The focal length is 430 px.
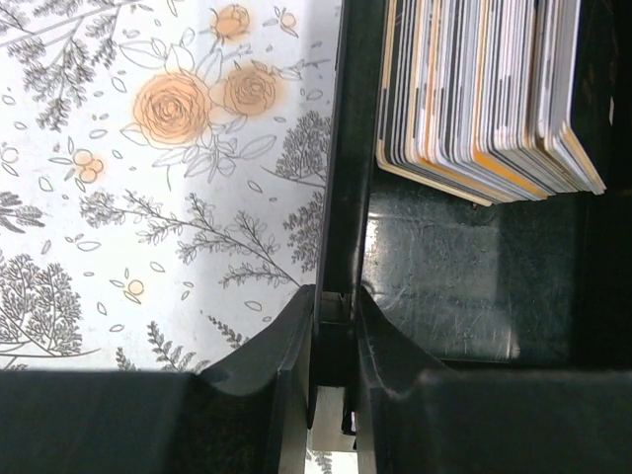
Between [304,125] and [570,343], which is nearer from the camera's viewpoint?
[570,343]

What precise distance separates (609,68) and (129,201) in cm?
21.2

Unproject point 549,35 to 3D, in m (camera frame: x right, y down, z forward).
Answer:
(0.056, -0.048, 0.097)

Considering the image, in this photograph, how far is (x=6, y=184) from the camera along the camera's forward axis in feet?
0.73

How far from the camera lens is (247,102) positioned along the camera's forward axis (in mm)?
222

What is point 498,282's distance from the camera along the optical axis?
176mm

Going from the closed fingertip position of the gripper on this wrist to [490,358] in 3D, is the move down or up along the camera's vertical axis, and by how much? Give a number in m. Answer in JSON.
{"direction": "down", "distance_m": 0.033}

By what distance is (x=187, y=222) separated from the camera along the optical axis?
0.22 m

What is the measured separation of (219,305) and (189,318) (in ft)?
0.05

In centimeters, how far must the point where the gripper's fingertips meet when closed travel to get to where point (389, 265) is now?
4.0

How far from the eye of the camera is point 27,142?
0.22 metres

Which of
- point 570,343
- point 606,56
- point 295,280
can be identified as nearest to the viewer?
point 606,56

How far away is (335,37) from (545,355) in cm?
18.6

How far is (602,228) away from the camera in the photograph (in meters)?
0.15

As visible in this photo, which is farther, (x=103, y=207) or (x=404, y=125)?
(x=103, y=207)

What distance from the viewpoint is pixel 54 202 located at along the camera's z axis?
0.720 feet

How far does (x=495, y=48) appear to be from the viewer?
0.10 m

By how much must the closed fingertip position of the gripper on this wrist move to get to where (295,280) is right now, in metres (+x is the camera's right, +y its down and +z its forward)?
(-0.016, 0.001, 0.062)

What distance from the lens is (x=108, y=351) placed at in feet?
0.69

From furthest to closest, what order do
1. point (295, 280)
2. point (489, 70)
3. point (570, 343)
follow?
point (295, 280)
point (570, 343)
point (489, 70)

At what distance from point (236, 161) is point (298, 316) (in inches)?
5.02

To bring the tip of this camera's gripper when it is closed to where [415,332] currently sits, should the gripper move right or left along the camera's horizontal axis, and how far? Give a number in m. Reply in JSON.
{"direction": "right", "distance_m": 0.037}

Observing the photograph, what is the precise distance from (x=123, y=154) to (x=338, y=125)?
0.16 metres

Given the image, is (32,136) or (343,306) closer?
(343,306)

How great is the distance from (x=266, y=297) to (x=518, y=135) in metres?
0.14

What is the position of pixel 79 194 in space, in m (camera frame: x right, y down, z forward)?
(-0.119, -0.022, 0.219)

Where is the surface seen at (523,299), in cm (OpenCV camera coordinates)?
(8.9, 2.7, 17.5)
